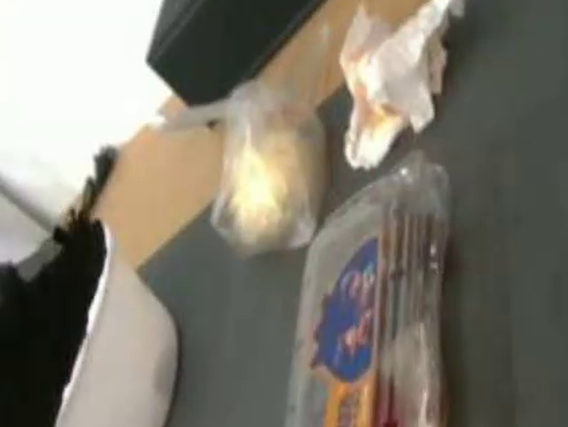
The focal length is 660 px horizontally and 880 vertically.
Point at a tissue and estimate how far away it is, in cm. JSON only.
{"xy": [390, 64], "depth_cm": 43.1}
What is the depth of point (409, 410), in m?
0.318
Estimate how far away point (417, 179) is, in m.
0.366
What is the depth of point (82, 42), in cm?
91.5
